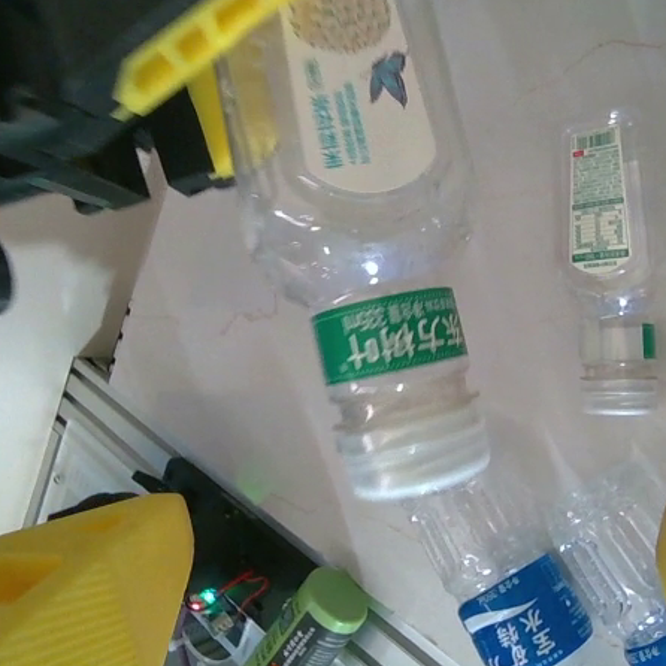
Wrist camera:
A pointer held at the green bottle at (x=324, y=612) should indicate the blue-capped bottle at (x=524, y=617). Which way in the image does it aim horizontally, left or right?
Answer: Right.
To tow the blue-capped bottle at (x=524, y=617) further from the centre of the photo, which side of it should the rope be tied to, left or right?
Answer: Right.
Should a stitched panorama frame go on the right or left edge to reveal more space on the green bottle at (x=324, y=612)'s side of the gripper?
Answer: Left.
